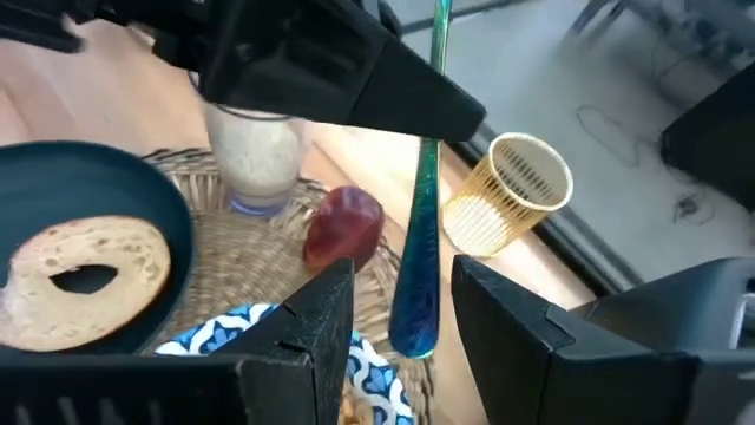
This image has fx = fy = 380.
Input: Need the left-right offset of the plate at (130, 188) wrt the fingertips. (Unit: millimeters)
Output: It's 203 mm to the left.
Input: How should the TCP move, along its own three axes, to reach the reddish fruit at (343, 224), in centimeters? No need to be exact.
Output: Go 3 cm to the left, 6 cm down and 18 cm forward.
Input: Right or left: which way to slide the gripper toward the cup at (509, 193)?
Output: Right, as far as I can tell.
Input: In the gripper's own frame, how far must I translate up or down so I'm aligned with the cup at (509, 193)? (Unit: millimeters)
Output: For the arm to point straight at the cup at (509, 193), its up/down shift in gripper coordinates is 39 mm down.
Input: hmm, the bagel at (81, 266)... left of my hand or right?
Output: Left, no doubt.
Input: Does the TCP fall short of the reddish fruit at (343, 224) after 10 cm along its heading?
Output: Yes
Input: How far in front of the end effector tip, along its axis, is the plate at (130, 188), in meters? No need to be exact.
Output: Approx. 0.19 m.
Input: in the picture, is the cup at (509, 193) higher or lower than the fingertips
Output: In the picture, the cup at (509, 193) appears higher than the fingertips.
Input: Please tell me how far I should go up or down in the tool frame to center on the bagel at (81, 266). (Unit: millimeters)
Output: The up/down move of the end effector in its own frame that lines it up with the bagel at (81, 266) is 74 mm down.
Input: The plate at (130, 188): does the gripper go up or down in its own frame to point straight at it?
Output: In the tool frame, the vertical direction toward the plate at (130, 188) is down.
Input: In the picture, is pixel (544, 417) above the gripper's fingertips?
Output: No.
